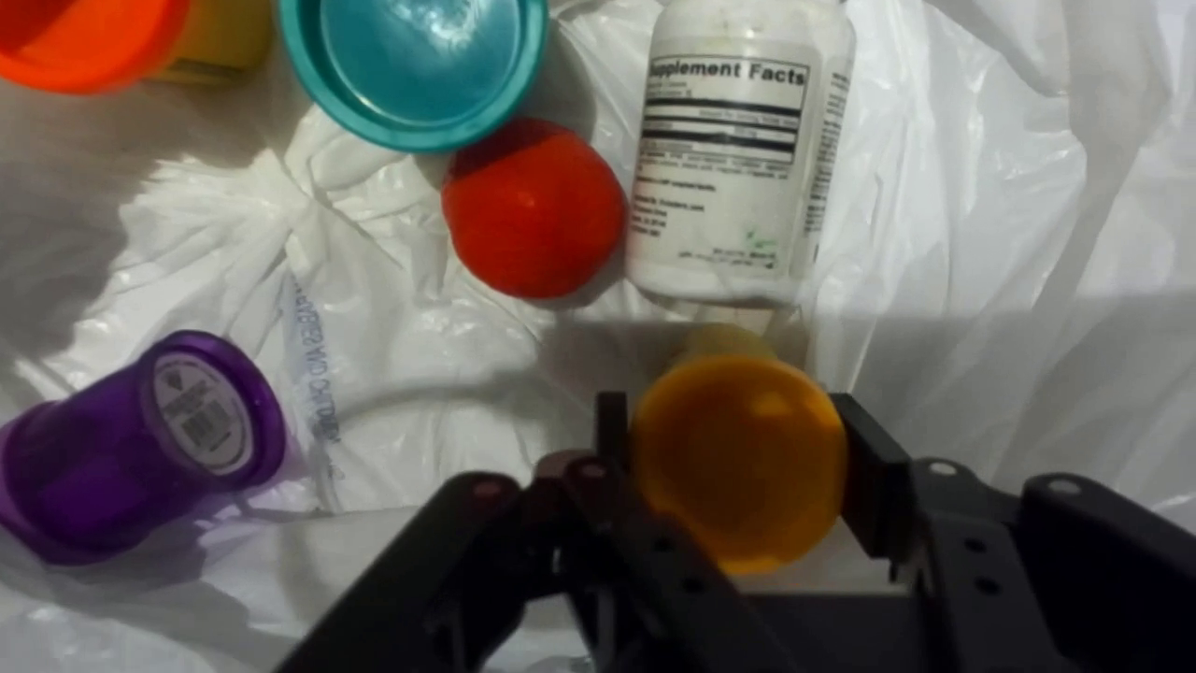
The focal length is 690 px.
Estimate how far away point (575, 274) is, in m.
0.164
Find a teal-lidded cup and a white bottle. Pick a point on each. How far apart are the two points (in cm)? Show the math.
Teal-lidded cup: pixel (417, 68), depth: about 13.7 cm
White bottle: pixel (749, 64), depth: about 14.0 cm
Difference across the image: about 6.7 cm
Depth difference = 14.0 - 13.7 = 0.3 cm
Straight-line distance = sqrt(difference across the image^2 + depth difference^2) = sqrt(6.7^2 + 0.3^2) = 6.7 cm
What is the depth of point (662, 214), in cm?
15.4
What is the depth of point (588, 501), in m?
0.115
